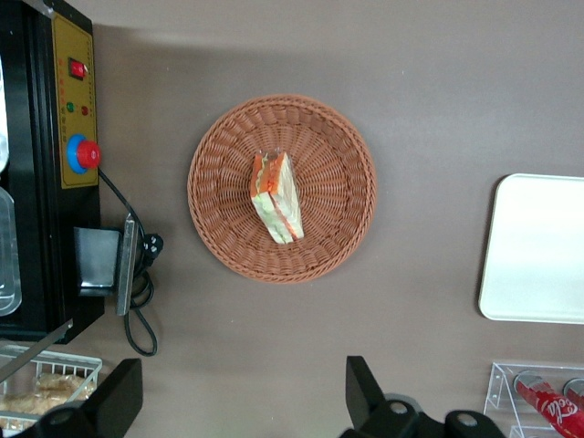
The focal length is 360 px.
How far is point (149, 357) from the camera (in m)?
0.645
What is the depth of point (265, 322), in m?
0.639
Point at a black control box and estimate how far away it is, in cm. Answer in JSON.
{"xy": [55, 173], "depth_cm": 47.2}
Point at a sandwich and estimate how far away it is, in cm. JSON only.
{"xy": [276, 197], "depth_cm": 48.1}
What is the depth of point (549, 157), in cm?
60.3
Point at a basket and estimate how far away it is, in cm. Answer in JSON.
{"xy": [219, 210], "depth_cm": 58.8}
